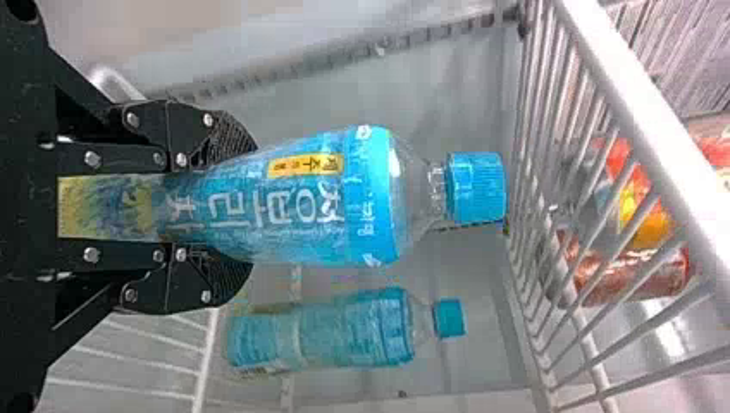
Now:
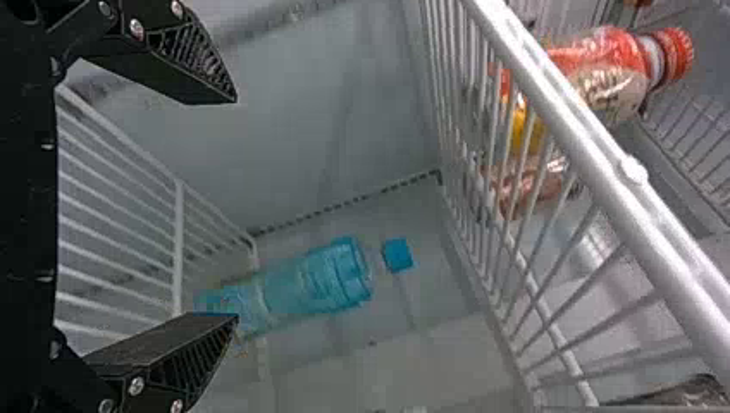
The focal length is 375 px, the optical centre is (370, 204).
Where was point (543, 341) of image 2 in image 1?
out of view
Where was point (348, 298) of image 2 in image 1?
[388, 358]
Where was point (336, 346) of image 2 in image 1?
[364, 387]
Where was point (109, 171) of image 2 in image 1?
hidden
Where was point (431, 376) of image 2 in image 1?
out of view
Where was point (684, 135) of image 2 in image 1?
out of view
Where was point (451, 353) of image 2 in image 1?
out of view
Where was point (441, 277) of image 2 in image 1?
[489, 337]
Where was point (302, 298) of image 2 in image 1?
[338, 347]
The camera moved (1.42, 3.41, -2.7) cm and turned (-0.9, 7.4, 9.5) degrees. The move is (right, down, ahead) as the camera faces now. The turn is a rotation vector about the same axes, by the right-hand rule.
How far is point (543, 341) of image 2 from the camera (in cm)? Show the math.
Same point in image 1: out of view, so can't triangulate
Depth ≈ 39.3 cm
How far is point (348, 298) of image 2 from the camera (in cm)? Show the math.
Same point in image 1: (388, 358)
Lens distortion: small
With the camera's turn undone = (388, 358) rotated by (0.9, -7.4, -9.5) degrees = (364, 350)
Shift in y = 350 - 298 = 52 px
Pixels from centre = 350 - 204 = 146 px
Depth = (focal length · move down - pixels from centre · move ahead) / shift = (375 · 3.41 - 146 · (-2.7)) / 52 = (1278.75 - (-394.2)) / 52 = 1672.95 / 52 = 32.2 cm
